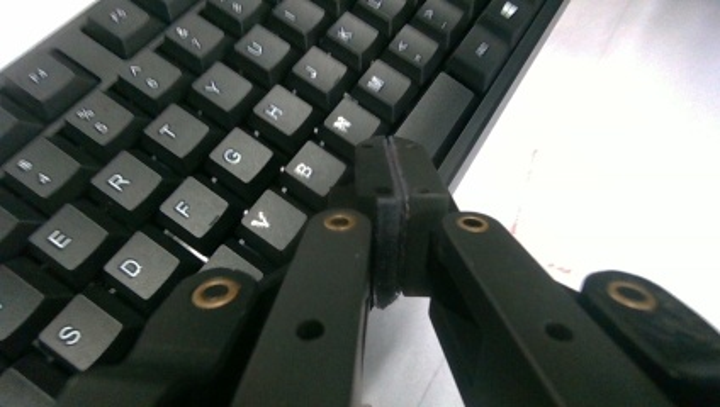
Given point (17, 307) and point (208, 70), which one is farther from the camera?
point (208, 70)

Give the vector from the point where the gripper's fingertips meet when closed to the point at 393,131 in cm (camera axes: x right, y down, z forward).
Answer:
(0.6, -1.9, 1.1)

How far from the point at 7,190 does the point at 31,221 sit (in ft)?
0.038

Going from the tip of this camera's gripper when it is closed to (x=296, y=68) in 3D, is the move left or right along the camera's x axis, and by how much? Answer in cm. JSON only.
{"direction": "left", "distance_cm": 2.5}

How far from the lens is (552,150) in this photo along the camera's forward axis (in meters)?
0.142

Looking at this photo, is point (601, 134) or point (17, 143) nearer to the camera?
point (17, 143)

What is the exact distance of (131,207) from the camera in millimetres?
95

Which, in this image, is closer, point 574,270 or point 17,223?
point 17,223

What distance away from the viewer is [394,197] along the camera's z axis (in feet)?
0.251

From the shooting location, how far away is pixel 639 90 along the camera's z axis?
0.157 metres

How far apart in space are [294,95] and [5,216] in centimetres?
8.0

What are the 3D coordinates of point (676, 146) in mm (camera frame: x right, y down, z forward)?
(129, -23, 149)

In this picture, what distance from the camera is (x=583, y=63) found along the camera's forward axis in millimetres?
159

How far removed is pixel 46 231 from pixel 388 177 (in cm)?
8.6

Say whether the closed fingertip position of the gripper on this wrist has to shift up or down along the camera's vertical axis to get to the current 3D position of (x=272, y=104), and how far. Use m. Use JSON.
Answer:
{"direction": "up", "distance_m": 0.025}

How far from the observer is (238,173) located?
10.2 cm

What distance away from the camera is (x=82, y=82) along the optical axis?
0.107 metres

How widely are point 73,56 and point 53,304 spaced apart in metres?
0.074

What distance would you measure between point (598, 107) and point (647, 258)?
63mm

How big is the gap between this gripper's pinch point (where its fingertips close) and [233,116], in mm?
47

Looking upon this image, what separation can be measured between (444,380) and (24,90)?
0.477 ft

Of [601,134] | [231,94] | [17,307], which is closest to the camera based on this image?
[17,307]

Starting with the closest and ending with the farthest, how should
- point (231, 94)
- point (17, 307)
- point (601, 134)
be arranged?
1. point (17, 307)
2. point (231, 94)
3. point (601, 134)

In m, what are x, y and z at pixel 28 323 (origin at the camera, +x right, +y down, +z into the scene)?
(-0.077, 0.028, 0.085)

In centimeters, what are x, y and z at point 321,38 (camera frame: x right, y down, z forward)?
(-1.3, -5.7, 12.6)

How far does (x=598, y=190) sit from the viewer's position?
0.452 ft

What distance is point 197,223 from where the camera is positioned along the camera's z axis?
9.6cm
